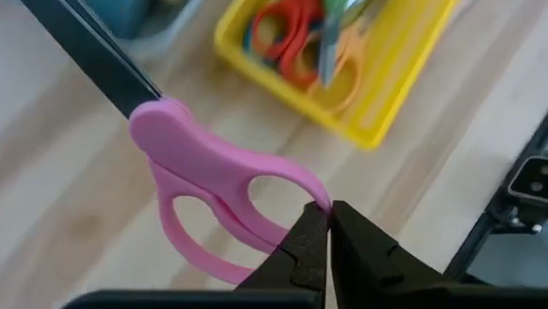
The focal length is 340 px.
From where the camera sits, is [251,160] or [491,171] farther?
[491,171]

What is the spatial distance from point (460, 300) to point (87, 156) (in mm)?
225

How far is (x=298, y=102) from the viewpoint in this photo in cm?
21.7

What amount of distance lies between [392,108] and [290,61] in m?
0.071

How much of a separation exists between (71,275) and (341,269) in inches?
8.01

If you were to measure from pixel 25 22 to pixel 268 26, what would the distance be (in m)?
0.141

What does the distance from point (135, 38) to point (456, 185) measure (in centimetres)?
27.9

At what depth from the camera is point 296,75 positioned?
8.88 inches

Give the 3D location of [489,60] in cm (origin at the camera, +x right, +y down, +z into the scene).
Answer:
(19.8, -8.6, 30.2)

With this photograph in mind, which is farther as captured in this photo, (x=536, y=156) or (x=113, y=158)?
(x=536, y=156)

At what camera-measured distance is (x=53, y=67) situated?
20.8 centimetres

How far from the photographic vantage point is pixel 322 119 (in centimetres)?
21.2

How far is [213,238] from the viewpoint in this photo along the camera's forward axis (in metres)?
0.239

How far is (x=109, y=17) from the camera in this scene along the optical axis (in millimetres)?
166

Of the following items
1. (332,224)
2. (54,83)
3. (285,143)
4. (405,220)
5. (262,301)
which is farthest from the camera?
(405,220)

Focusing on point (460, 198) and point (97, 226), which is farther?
point (460, 198)

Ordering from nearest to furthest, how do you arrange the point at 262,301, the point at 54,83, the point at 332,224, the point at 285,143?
the point at 262,301
the point at 332,224
the point at 54,83
the point at 285,143

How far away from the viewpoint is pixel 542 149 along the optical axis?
1.047 ft

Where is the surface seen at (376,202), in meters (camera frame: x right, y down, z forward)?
(0.084, 0.039, 0.275)

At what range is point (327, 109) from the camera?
242mm

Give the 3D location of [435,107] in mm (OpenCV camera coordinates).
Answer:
(139, -41, 287)

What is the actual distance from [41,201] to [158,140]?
15.7 cm

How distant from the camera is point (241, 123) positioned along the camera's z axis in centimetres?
23.9
